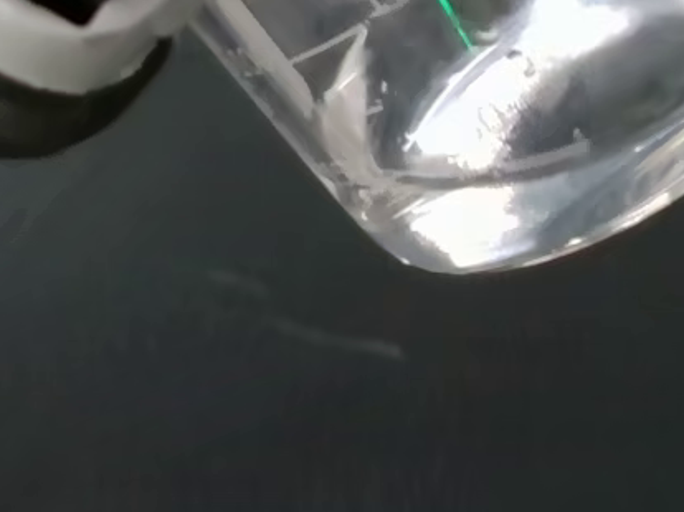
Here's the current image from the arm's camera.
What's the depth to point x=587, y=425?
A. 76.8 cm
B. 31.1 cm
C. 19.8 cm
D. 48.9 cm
B

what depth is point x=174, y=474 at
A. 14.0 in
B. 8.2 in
A

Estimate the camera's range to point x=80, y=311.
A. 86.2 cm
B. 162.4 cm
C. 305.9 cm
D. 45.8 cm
D

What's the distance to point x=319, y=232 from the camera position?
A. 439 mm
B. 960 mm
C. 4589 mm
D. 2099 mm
A

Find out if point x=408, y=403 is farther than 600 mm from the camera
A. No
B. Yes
A

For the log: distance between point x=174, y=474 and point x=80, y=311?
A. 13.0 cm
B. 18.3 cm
A

